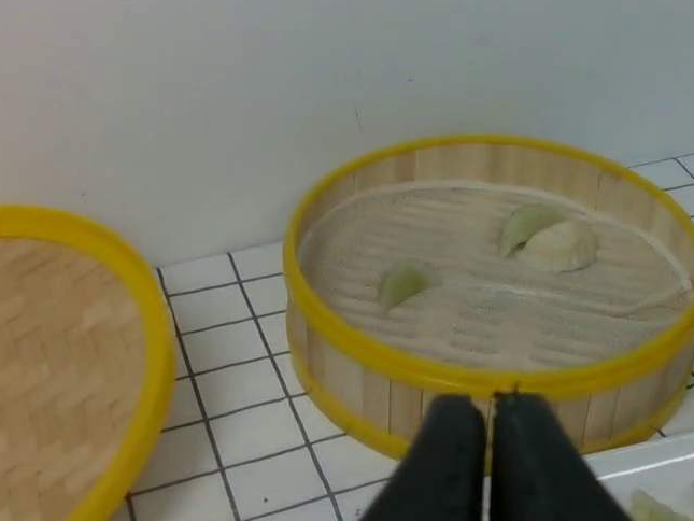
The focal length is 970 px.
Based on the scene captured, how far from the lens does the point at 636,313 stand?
58.7cm

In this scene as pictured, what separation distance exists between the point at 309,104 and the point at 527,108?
175 millimetres

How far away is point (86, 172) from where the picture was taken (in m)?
0.63

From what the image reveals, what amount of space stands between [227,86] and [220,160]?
54 millimetres

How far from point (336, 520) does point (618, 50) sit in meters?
0.42

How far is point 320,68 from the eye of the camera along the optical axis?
2.098 feet

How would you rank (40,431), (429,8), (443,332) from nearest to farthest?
(40,431) → (443,332) → (429,8)

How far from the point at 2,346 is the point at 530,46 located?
1.298 ft

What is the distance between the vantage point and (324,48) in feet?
2.07

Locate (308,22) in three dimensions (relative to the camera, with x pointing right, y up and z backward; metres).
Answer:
(-0.024, 0.151, -0.616)

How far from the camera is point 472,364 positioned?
544 millimetres

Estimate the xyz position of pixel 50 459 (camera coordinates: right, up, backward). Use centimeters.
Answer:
(-14.1, -9.5, -49.6)

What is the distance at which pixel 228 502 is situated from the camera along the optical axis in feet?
1.70

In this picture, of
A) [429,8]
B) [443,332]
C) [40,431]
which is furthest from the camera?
[429,8]

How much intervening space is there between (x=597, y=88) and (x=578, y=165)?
9.4 centimetres

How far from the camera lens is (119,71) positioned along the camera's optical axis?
59.5cm

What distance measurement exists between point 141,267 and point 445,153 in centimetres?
24.5

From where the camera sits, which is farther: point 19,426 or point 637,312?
point 637,312

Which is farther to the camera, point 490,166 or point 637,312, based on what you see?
point 490,166

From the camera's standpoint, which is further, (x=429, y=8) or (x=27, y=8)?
(x=429, y=8)

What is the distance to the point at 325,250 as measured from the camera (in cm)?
62.0

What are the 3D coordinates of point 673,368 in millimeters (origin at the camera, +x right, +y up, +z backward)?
(178, -60, -519)

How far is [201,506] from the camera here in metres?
0.52
